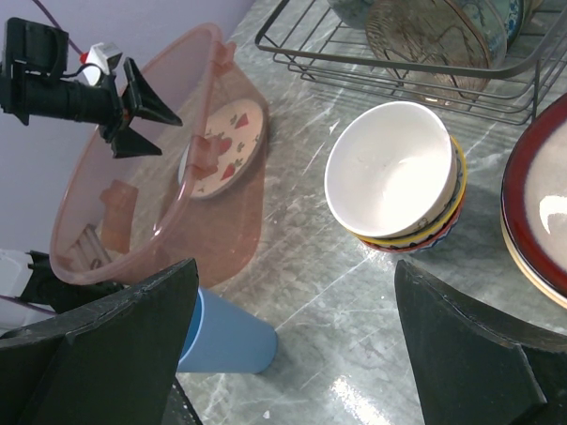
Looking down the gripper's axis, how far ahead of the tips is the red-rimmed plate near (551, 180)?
Roughly 15 cm ahead of the tips.

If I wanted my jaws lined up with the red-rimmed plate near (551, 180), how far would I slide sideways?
That's 21 cm right.

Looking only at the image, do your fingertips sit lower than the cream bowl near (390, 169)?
Yes.

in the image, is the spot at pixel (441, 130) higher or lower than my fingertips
The spot at pixel (441, 130) is higher in the image.

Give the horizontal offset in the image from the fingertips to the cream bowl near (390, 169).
Roughly 8 cm right.

